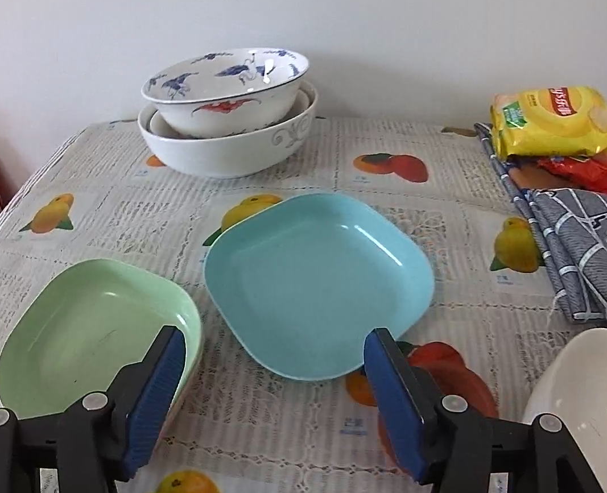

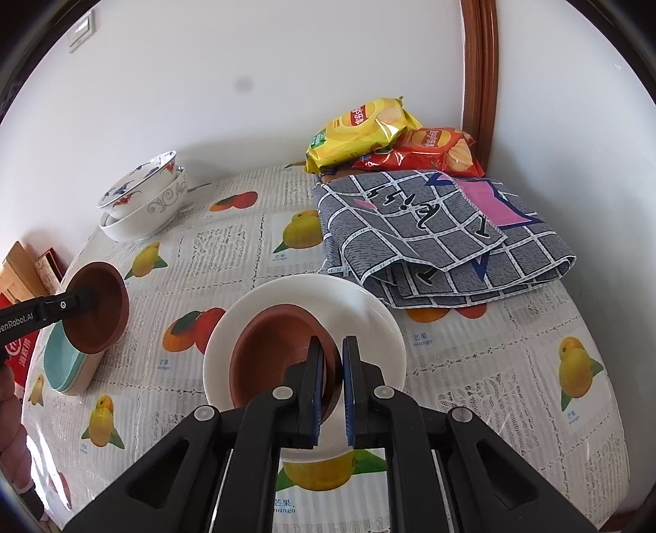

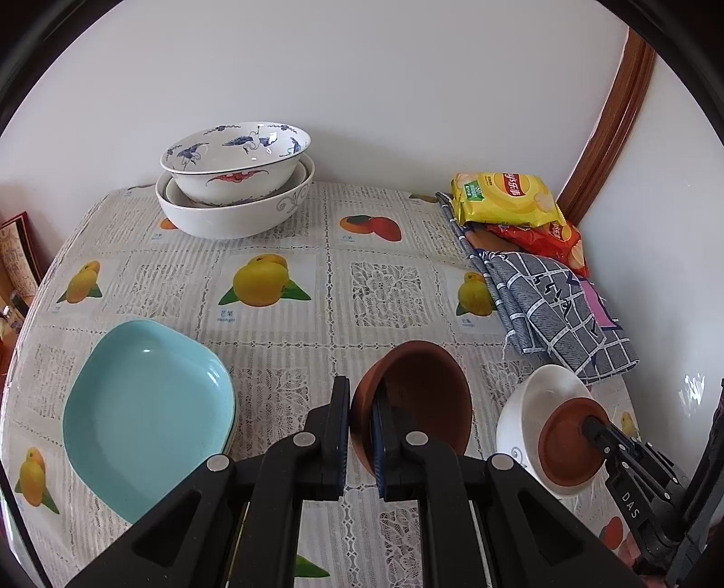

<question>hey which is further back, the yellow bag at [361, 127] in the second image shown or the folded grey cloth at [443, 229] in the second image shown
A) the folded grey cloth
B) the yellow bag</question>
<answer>B</answer>
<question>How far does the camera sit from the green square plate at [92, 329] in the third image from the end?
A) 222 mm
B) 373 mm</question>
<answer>A</answer>
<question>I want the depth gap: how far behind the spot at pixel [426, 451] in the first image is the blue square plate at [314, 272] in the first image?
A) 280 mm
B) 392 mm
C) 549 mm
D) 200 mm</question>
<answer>D</answer>
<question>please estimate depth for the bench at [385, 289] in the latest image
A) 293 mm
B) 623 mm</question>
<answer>A</answer>
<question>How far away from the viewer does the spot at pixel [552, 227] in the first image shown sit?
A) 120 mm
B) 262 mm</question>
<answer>B</answer>
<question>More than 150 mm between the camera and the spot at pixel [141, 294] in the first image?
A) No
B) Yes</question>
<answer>B</answer>
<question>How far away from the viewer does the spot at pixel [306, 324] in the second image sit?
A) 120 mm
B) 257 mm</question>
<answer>A</answer>
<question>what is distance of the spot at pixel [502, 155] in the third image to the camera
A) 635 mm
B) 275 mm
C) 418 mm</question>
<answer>C</answer>
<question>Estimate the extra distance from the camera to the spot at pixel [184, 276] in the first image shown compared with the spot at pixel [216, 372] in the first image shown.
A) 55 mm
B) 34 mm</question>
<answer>A</answer>
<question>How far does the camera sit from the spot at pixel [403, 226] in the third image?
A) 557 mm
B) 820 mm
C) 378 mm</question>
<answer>C</answer>
